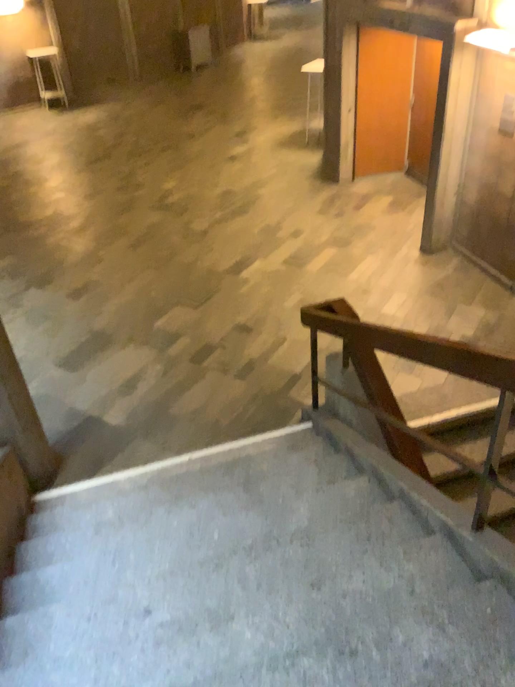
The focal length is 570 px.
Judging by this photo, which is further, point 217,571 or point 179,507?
point 179,507

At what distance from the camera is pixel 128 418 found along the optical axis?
447cm

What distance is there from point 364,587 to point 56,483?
2395 mm

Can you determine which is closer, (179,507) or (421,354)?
(421,354)

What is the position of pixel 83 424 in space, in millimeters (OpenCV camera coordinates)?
(-1352, 686, 4453)

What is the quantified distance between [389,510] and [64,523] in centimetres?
180

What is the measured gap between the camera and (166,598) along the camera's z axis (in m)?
2.35

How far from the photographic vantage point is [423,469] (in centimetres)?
332

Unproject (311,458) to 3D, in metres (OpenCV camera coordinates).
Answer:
(0.34, 0.76, 3.52)

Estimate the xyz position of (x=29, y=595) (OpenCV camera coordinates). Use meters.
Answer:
(-1.01, 1.16, 2.54)

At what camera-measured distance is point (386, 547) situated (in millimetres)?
2420

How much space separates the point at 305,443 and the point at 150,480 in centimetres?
104

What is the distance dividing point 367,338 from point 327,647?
134 cm

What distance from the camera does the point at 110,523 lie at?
10.2 feet

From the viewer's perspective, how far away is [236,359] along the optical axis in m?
4.98

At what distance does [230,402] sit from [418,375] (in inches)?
62.5

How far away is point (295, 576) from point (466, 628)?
691 millimetres

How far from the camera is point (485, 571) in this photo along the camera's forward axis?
2.14 meters

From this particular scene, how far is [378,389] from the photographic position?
127 inches

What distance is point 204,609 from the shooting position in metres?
2.24
